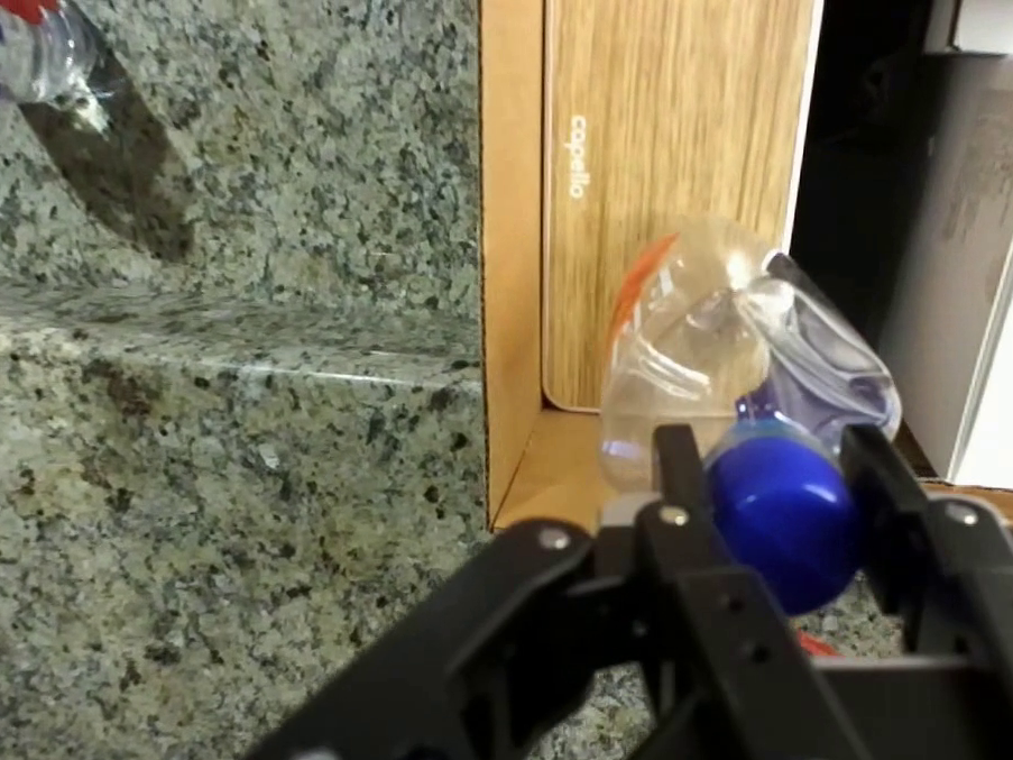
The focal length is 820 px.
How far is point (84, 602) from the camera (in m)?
0.469
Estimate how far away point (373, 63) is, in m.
0.455
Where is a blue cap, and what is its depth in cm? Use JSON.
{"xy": [788, 514], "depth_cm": 14.8}
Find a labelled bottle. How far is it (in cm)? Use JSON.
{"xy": [743, 363], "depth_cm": 19.2}
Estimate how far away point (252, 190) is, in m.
0.487
